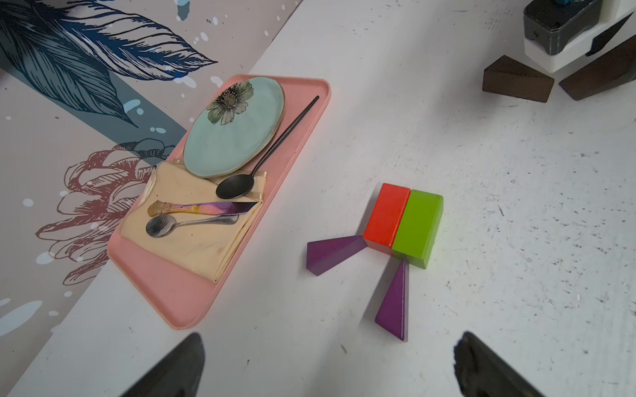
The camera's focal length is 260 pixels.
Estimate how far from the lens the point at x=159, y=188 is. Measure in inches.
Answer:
18.1 inches
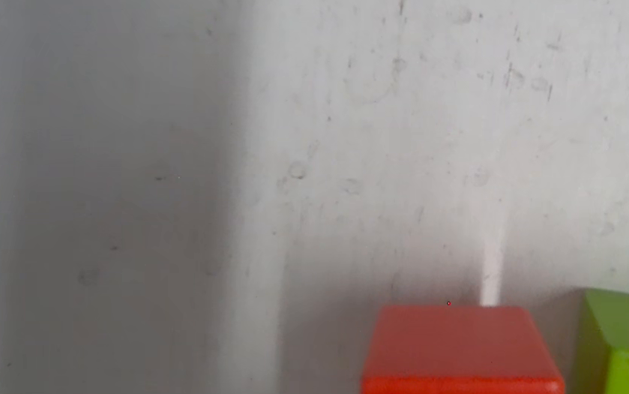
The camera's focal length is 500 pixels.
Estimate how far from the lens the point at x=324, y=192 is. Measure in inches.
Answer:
4.8 inches
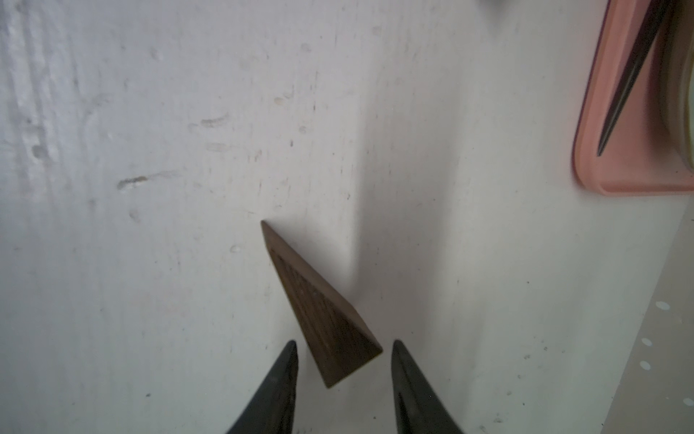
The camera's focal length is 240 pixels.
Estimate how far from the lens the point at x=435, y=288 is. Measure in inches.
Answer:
5.7 inches
